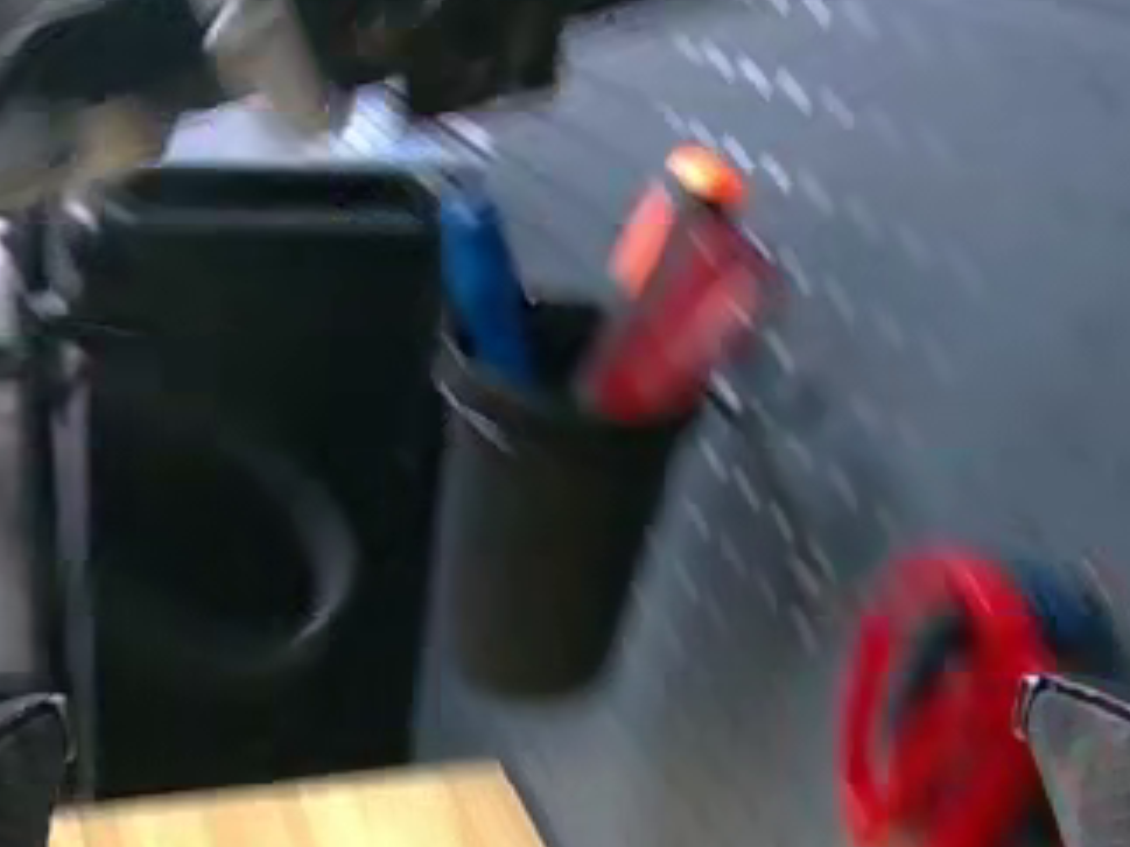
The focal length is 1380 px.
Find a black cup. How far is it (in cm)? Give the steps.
Pixel: (554, 484)
Edges: (444, 500), (661, 496)
Apparent span = sqrt((661 - 444)^2 + (500 - 496)^2) = 217 px
Actual span: about 6.4 cm
Distance = focal length * actual span / apparent span = 1380 * 6.4 / 217 = 40.7 cm
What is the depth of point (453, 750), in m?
0.738
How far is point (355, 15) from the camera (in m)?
0.201
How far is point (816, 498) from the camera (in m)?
0.401
